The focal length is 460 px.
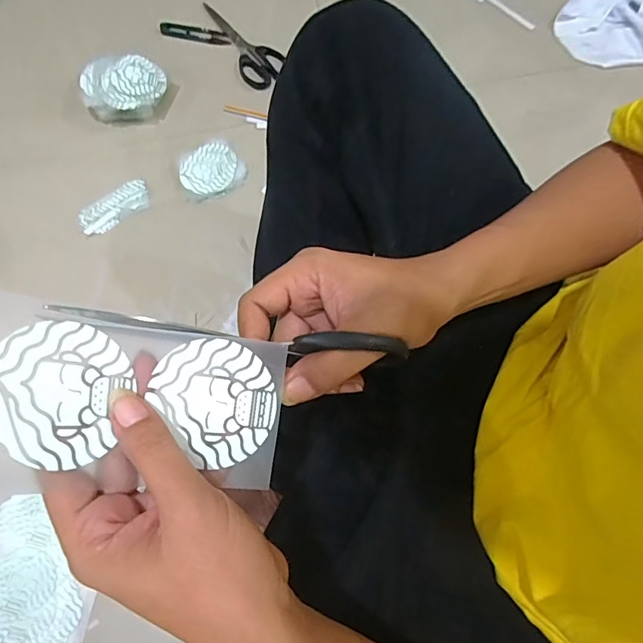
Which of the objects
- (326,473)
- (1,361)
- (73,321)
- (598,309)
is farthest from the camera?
(326,473)

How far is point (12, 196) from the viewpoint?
633mm

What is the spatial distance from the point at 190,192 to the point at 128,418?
1.701ft

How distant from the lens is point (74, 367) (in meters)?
0.204

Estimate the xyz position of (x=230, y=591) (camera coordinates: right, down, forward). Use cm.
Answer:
(-4.0, 11.7, 18.2)

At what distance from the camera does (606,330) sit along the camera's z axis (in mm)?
345

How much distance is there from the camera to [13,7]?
0.763 metres

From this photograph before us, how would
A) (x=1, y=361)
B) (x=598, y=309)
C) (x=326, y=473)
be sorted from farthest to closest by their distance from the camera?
(x=326, y=473) → (x=598, y=309) → (x=1, y=361)

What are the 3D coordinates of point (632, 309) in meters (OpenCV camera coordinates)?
(0.194, -0.004, 0.328)

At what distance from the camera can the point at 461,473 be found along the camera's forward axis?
1.354 ft

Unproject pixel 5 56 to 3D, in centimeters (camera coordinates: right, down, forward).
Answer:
(-52.3, -42.9, 74.4)

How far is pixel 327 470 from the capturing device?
453 mm

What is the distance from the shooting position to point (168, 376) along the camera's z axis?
22.5 cm

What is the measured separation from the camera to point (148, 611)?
18.1cm

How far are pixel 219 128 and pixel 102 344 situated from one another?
0.595 meters

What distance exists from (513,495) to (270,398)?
0.749ft

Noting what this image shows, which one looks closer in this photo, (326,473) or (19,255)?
(326,473)

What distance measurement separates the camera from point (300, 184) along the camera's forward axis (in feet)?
1.464

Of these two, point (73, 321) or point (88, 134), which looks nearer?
point (73, 321)

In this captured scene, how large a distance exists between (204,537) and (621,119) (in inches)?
15.91

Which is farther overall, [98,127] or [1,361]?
[98,127]

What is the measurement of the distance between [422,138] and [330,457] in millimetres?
310
